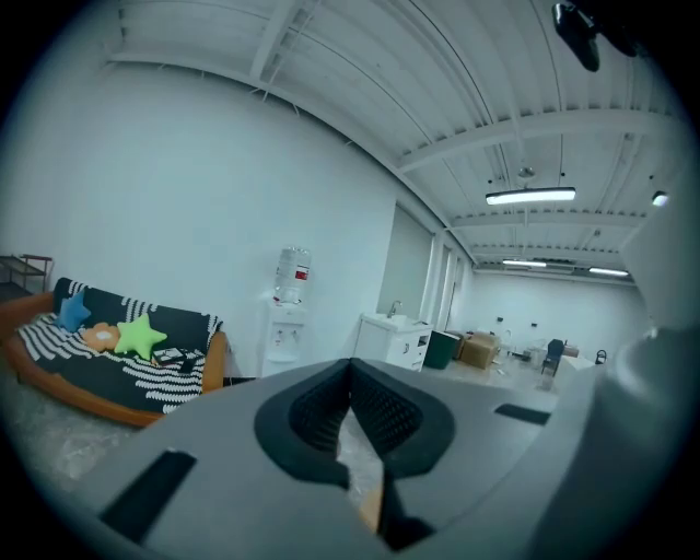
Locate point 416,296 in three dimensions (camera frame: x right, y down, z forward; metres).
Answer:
(1.253, 0.320, 2.879)

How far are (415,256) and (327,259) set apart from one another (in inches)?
71.43

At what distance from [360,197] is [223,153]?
1.406 m

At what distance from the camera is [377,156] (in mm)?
1666

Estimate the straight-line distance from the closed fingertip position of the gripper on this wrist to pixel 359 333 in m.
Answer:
1.876

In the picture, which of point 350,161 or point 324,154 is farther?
point 350,161

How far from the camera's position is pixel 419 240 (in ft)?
9.258

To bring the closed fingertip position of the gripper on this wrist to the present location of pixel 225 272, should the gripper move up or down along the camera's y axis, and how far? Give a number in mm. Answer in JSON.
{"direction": "up", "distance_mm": 103}

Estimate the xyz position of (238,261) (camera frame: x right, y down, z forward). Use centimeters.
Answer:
(-83.2, -13.5, 112.8)

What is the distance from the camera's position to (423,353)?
6.782 feet

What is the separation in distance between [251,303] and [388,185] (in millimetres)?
2163

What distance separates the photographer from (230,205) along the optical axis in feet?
3.412

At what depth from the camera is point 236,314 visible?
1.140 meters

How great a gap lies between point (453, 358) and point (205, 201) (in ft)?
14.945

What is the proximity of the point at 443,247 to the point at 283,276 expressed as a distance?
3726mm

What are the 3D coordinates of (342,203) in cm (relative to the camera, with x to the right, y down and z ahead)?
(-5.0, -79.1, 163.2)

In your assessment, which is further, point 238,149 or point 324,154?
point 324,154

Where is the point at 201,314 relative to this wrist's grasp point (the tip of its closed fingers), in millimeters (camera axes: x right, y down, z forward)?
(-1089, 206, 864)

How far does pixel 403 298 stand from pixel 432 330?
2.307 feet

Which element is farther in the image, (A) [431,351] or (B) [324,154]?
(A) [431,351]

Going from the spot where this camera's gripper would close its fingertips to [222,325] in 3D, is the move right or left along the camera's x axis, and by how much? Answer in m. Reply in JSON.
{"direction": "left", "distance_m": 0.977}

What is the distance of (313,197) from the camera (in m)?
1.436

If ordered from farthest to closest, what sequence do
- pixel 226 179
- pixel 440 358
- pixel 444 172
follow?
pixel 440 358 > pixel 444 172 > pixel 226 179

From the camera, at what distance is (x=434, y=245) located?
3.167 meters

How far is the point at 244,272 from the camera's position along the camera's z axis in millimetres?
1158

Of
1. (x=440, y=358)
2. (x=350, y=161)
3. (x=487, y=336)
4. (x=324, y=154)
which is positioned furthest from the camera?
(x=487, y=336)

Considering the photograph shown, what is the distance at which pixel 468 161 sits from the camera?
148.5 cm
